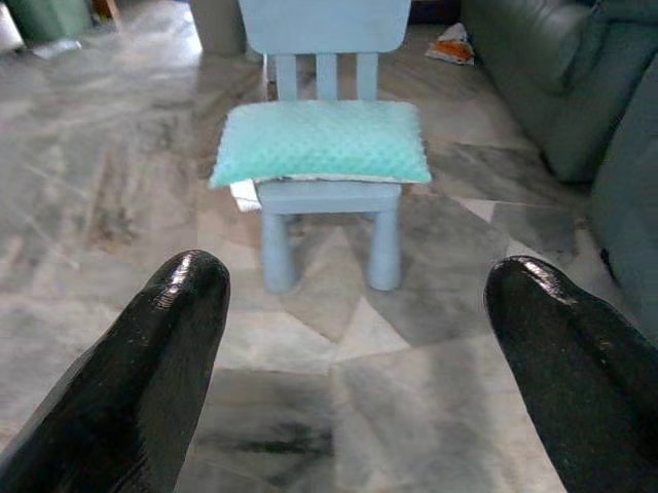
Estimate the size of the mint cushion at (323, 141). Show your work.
Physical size ≈ 38.6 cm
Edges: (220, 144), (421, 140)
Size in the image = √((421 - 220)² + (144 - 140)²) = 201 px
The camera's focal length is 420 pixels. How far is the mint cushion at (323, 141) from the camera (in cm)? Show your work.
Distance = focal length × physical size / size in the image = 420 × 38.6 / 201 = 80.7 cm
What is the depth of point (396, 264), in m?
0.935
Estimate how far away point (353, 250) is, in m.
1.061
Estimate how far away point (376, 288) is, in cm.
97.4
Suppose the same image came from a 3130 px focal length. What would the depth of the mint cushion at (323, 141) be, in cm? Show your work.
Distance = focal length × physical size / size in the image = 3130 × 38.6 / 201 = 601.1 cm
